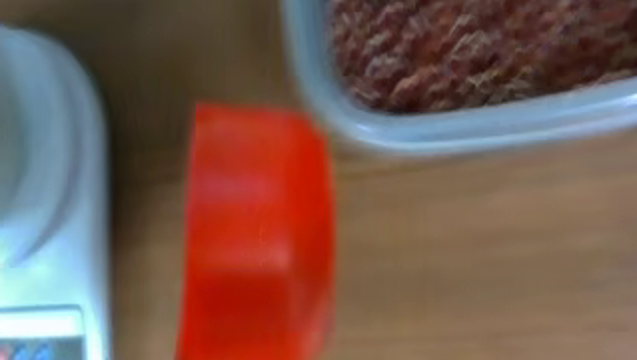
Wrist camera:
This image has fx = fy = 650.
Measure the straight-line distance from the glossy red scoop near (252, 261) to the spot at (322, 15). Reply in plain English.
It comes to 17.0 cm.
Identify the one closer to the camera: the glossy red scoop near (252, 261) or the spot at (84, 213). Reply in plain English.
Should be the glossy red scoop near (252, 261).
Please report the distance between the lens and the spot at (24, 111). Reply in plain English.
Around 31.5 cm.
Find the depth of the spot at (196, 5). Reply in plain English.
Roughly 34.6 cm.
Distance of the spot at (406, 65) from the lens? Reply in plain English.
Roughly 24.8 cm.
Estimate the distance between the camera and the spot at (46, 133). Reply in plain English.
Its depth is about 31.2 cm.
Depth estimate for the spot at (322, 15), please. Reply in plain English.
Looks like 25.0 cm.
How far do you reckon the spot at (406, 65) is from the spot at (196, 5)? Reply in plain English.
Best guess: 14.8 cm.
